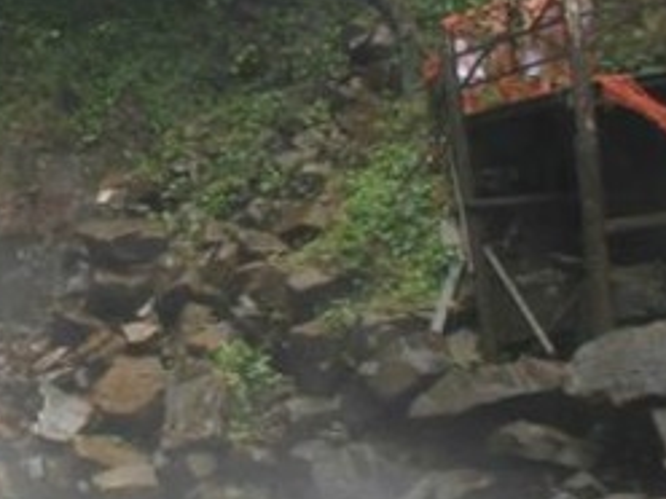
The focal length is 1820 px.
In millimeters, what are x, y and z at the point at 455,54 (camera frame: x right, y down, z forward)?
(1047, -1696, 16121)

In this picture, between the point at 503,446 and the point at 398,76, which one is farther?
the point at 398,76

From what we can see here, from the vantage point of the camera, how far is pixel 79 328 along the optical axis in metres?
17.8

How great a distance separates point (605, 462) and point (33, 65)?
914 cm

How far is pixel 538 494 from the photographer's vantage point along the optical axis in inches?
585

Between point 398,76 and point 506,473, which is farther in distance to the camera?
point 398,76

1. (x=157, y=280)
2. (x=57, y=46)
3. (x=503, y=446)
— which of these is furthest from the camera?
(x=57, y=46)

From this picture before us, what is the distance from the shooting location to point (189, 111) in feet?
66.5

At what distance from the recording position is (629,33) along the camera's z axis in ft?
52.5

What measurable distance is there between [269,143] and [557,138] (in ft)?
12.0

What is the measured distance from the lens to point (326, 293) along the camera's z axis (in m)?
16.9

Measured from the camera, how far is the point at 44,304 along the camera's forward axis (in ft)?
60.9

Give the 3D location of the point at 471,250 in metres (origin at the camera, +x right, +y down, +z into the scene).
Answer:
(1.18, 0.01, 16.06)

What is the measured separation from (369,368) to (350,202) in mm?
2617

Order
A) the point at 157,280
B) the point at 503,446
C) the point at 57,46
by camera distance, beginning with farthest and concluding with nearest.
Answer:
the point at 57,46 > the point at 157,280 > the point at 503,446

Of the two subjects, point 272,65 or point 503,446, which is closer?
point 503,446

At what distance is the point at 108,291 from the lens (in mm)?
17997

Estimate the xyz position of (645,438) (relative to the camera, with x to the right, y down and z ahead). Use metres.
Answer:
(2.42, 1.48, 14.76)

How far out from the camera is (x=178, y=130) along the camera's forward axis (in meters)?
20.0

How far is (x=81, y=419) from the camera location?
651 inches

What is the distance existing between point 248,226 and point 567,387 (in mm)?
4849

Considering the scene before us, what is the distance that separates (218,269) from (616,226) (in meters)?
4.06

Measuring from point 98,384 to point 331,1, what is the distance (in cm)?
631
